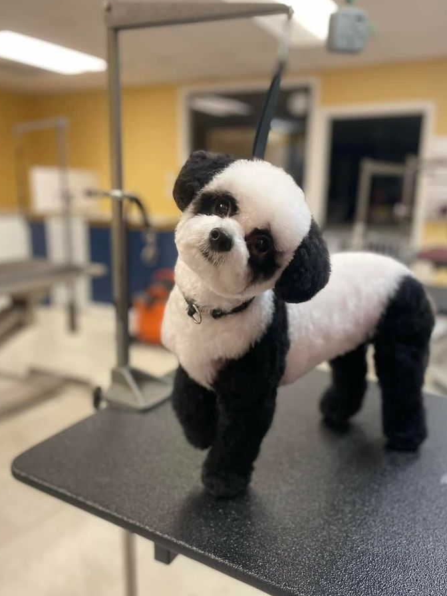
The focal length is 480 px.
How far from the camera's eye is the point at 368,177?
247cm

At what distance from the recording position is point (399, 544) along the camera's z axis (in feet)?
2.16

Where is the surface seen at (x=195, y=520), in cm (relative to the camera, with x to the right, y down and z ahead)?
(-4, 32, 69)

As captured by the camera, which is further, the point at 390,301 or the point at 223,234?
the point at 390,301

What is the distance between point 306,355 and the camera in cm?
74

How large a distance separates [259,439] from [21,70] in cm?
99

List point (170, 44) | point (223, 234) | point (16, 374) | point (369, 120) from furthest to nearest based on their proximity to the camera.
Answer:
point (369, 120) → point (16, 374) → point (170, 44) → point (223, 234)

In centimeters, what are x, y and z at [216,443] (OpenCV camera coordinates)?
(-1, 21, 71)

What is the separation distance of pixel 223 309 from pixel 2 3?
669 mm

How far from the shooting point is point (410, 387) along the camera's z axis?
83 cm

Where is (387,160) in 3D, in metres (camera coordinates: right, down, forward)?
(1.30, -1.09, 3.82)

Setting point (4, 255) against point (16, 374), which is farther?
point (4, 255)

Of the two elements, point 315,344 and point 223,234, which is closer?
point 223,234

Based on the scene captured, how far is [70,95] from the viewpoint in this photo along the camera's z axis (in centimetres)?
192

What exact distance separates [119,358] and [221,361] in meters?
0.43

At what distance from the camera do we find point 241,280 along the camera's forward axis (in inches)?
21.4

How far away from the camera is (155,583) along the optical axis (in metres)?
1.32

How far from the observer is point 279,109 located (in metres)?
3.89

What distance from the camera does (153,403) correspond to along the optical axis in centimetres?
102

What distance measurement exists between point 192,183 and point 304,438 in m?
0.57

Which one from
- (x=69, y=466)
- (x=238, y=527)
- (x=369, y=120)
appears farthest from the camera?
(x=369, y=120)

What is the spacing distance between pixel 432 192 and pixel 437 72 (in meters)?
0.76

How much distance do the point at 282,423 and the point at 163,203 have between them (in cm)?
334
